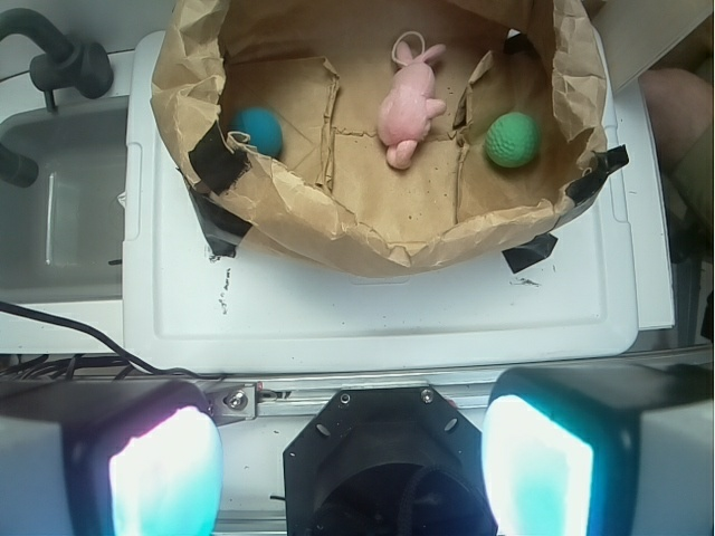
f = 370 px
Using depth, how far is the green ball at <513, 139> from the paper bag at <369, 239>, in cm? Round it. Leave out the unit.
17
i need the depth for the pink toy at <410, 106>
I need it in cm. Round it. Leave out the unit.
27
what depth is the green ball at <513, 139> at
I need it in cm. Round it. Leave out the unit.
26
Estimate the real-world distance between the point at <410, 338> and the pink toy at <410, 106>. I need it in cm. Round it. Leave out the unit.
17
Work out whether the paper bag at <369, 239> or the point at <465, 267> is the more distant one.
point at <465, 267>
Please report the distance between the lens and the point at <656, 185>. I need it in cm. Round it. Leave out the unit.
29
